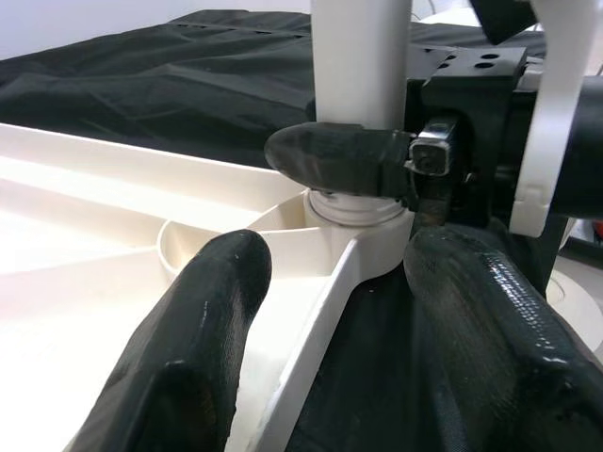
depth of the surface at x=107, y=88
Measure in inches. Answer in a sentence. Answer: Measured from the camera, the surface at x=107, y=88 is 15.2 in away.
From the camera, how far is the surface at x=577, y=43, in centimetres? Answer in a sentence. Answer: The z-distance from the camera to the surface at x=577, y=43 is 10.0 cm.
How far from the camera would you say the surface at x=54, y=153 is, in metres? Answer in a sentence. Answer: Measured from the camera, the surface at x=54, y=153 is 0.277 m away.
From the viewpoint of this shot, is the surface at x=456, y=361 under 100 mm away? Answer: yes
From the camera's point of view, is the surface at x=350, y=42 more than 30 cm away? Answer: no
